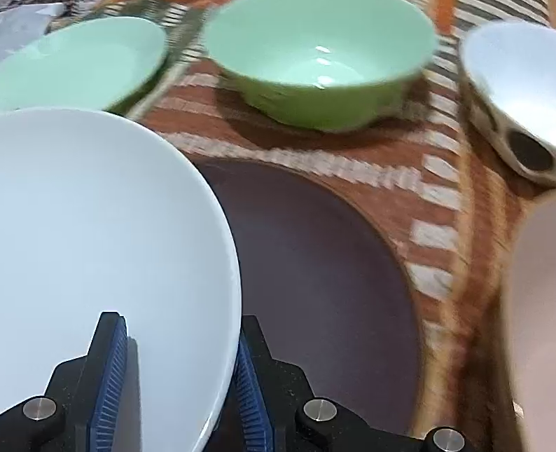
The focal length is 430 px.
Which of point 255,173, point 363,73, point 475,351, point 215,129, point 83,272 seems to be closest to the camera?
point 83,272

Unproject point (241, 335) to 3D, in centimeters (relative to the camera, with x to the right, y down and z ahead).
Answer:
(-0.9, 2.8, 10.9)

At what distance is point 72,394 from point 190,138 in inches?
7.65

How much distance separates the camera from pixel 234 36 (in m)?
0.268

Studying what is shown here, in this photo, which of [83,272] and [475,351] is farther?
[475,351]

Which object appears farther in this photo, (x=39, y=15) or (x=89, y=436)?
(x=39, y=15)

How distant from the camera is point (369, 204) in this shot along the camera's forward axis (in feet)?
0.679

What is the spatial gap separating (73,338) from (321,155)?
15.7 cm

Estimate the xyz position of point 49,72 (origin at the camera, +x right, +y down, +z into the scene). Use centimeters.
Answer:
(-20.0, -14.1, 33.3)

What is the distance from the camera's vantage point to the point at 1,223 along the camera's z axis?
5.75 inches

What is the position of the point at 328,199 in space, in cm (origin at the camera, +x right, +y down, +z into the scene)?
(2.2, -1.1, 18.7)

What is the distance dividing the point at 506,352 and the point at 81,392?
11.0cm

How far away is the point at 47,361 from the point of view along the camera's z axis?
0.395ft

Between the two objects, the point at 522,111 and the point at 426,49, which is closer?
the point at 426,49

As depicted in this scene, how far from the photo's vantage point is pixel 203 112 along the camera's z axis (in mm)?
267

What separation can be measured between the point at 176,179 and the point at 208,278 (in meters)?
0.039

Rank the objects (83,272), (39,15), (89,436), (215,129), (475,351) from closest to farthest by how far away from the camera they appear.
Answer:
(89,436), (83,272), (475,351), (215,129), (39,15)

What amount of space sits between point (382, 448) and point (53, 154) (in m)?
0.154

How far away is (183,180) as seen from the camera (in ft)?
0.461

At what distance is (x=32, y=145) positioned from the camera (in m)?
0.156

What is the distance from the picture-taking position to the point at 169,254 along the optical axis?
131mm

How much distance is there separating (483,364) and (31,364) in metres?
0.170

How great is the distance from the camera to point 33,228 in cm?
14.5
